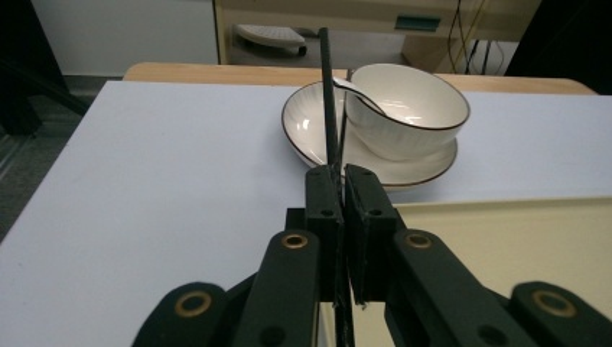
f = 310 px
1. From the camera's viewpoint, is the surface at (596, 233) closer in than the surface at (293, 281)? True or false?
False
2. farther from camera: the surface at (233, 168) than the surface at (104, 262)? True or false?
True
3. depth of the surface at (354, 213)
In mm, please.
Approximately 83 millimeters
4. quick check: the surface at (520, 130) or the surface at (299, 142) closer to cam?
The surface at (299, 142)
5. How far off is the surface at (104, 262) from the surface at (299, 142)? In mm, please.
Approximately 192 millimeters
